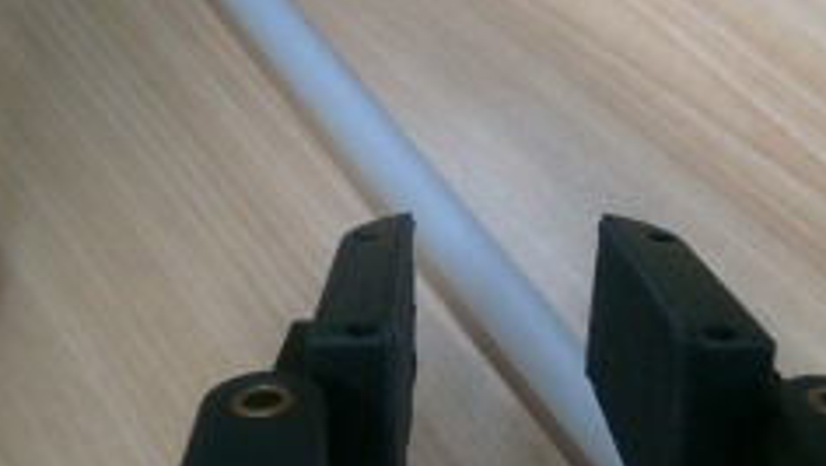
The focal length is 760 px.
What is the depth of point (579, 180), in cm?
16.0
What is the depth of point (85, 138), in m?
0.169
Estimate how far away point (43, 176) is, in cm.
16.5
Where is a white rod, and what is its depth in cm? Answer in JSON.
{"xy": [498, 296], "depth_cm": 14.9}
